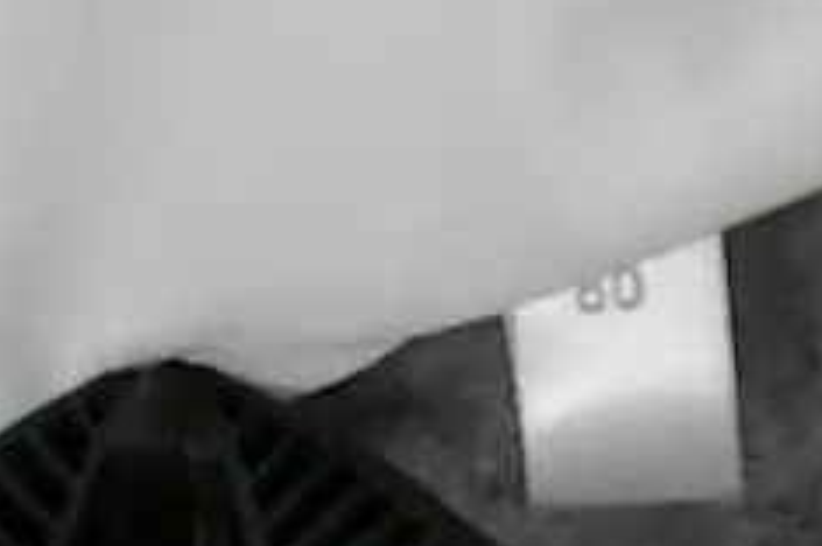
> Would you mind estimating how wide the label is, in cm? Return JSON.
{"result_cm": 1.6}
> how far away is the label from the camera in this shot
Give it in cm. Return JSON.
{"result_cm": 11.9}
